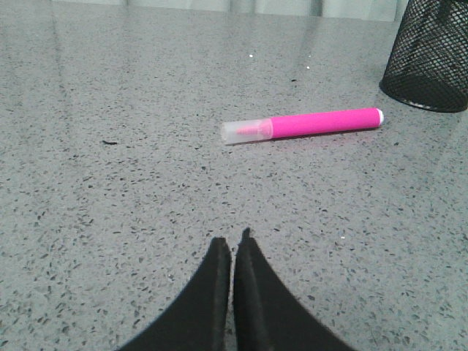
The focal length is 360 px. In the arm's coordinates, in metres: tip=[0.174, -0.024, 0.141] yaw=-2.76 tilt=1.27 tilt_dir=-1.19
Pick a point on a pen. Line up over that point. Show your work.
Pen: at (303, 125)
Spot straight below the gripper: (229, 330)
Error right in the image: about 0.052 m
Error up in the image: about 0.151 m
Image right, in the arm's axes = (cos(yaw), sin(yaw)) = (cos(-2.76), sin(-2.76)) = (-0.928, -0.372)
Image up, in the arm's axes = (-sin(yaw), cos(yaw)) = (0.372, -0.928)
Move = error right * image right + error up * image up = 0.052 * (-0.928, -0.372) + 0.151 * (0.372, -0.928) = (0.008, -0.159) m
Goal = tip + move = (0.174, -0.024) + (0.008, -0.159) = (0.182, -0.183) m
Length of the move = sqrt(0.008^2 + (-0.159)^2) = 0.159 m
Lined up before moving (within 0.02 m)? 0.159 >= 0.02, so no
